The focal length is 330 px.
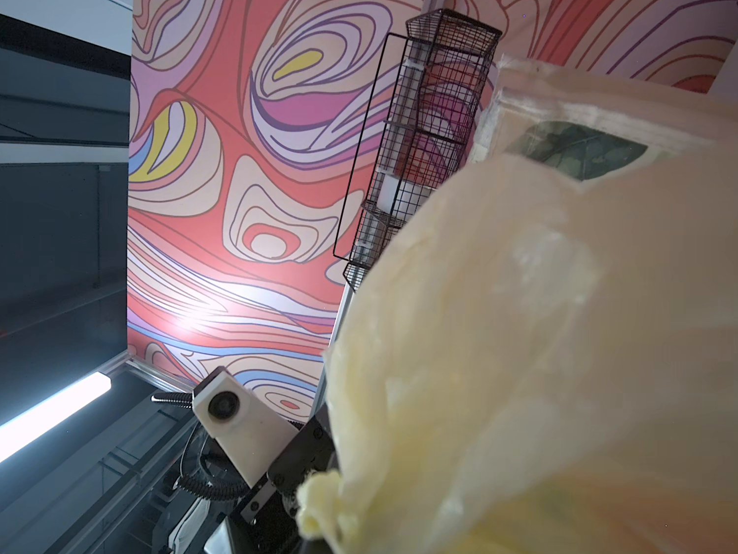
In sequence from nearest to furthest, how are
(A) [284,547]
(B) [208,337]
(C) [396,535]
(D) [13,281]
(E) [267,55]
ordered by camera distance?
(C) [396,535], (A) [284,547], (E) [267,55], (B) [208,337], (D) [13,281]

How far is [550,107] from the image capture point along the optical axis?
0.696 ft

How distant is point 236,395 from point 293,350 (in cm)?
53.4

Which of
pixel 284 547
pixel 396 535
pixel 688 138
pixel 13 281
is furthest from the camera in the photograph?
pixel 13 281

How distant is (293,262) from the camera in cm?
70.0

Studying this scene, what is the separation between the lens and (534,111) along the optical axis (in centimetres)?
21.3

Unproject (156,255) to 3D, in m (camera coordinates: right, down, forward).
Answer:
(-0.512, -0.048, 0.769)

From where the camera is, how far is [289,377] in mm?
788

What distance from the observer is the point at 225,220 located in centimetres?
70.6

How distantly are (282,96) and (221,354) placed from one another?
22.75 inches

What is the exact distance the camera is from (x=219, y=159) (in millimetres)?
671

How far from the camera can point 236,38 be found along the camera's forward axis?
602 mm

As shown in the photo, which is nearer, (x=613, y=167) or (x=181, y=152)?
(x=613, y=167)

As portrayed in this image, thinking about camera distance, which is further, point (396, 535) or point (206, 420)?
point (206, 420)

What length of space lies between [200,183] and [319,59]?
34.4 cm

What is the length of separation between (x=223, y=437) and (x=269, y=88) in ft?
1.93

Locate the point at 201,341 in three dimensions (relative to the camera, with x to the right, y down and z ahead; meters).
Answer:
(-0.429, 0.154, 0.819)

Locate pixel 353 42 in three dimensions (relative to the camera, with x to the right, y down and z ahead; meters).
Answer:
(-0.029, -0.373, 0.564)

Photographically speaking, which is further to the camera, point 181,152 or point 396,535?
point 181,152

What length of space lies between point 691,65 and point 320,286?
2.162 ft

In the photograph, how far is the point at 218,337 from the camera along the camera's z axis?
2.632 feet

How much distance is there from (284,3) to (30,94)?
231.5 cm

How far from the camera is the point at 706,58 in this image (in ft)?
1.58
